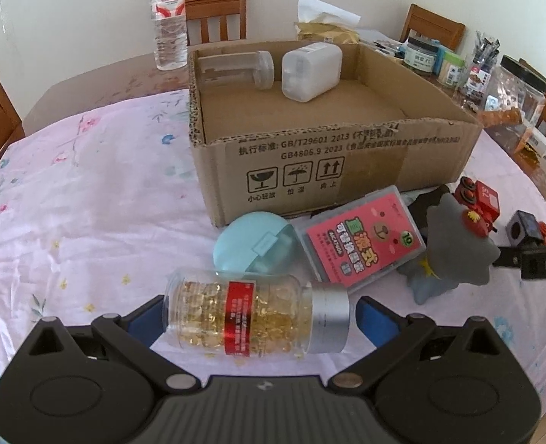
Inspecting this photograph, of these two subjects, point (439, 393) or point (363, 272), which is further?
point (363, 272)

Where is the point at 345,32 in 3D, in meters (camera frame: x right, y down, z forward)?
(0.151, -0.387, 0.470)

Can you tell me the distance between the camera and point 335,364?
148mm

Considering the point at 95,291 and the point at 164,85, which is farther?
the point at 164,85

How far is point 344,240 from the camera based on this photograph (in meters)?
0.177

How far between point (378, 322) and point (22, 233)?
297 mm

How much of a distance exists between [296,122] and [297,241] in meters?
0.156

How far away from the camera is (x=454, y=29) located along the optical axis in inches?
34.33

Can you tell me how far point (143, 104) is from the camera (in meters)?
0.337

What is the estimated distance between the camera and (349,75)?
38.4 cm

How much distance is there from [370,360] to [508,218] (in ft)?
0.945

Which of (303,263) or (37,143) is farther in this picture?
(37,143)

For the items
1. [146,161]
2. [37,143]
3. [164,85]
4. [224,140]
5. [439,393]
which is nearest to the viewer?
[439,393]

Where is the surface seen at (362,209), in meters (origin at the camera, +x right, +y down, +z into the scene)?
(0.061, -0.009, 0.186)

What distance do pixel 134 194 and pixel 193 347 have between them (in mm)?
153

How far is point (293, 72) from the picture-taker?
0.294 meters

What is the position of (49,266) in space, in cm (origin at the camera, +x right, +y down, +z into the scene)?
(-17.8, 3.4, 17.3)

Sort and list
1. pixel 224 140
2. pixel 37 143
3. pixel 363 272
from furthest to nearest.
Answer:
pixel 37 143, pixel 363 272, pixel 224 140

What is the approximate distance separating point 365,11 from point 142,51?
1.124 m

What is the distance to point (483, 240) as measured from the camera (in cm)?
12.8

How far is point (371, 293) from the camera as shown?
0.583 feet

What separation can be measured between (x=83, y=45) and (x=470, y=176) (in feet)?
4.582

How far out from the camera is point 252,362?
14.7cm
